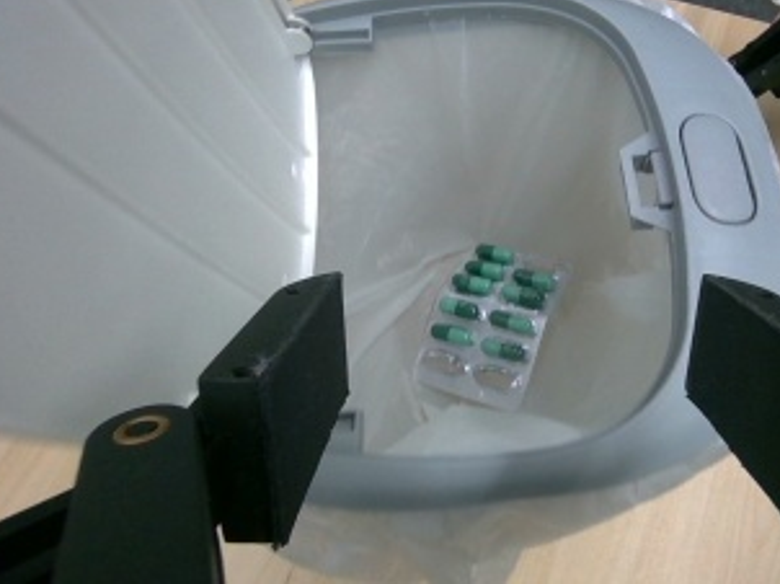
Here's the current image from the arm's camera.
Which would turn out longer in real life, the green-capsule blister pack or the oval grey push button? green-capsule blister pack
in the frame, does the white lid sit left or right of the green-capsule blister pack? left
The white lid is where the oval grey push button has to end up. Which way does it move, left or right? left
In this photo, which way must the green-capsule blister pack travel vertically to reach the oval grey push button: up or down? up
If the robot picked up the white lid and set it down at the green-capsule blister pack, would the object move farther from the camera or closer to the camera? farther
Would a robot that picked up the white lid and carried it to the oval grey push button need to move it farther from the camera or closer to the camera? farther
